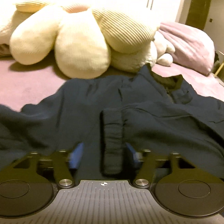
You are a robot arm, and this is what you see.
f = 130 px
- in the picture how much farther away the spot at pixel x=73, y=59 is than the navy jacket at x=154, y=123
Measure in centimeters.
- 11.1 cm
- Does the camera see the plush flower at x=82, y=44 at a greater distance than the spot at pixel x=108, y=89?
- yep
- what depth is the spot at pixel x=87, y=29 at
Measure in centimeters.
- 26.3 cm
- What's the range from the camera to the spot at pixel x=112, y=133 in centimeters?
- 15.0 cm
- How far apart are the spot at pixel x=112, y=133 and the navy jacket at x=154, y=123 in real space, point to point in centimeters?
- 6.1 cm
- Estimate depth: the spot at pixel x=85, y=146. Measure in centimeters.
- 14.1 cm
